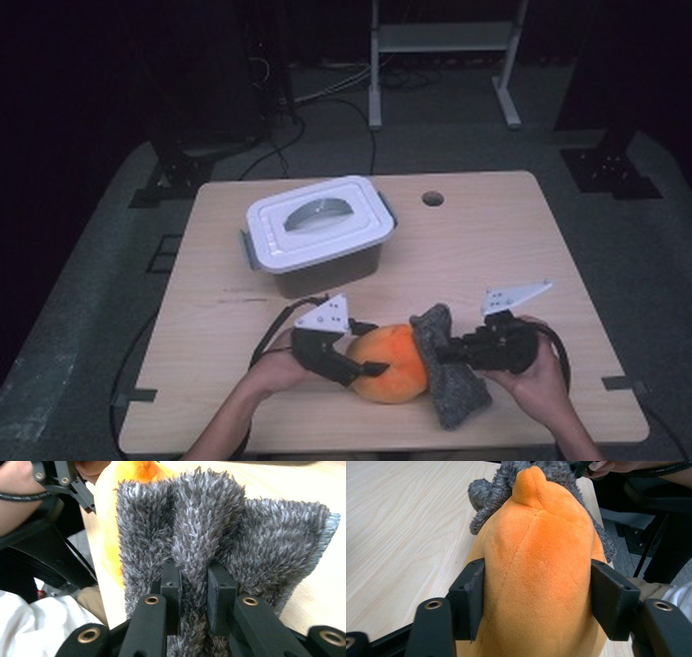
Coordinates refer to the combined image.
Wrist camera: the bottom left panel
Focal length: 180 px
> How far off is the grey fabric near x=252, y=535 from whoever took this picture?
Roughly 3.2 inches
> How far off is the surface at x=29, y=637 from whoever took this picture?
Roughly 10.1 inches
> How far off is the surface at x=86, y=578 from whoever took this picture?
Roughly 20.8 inches
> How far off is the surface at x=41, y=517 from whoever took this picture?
Roughly 13.1 inches
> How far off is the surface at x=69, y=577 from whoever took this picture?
Roughly 19.8 inches
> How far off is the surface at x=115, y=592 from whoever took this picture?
Roughly 9.2 inches
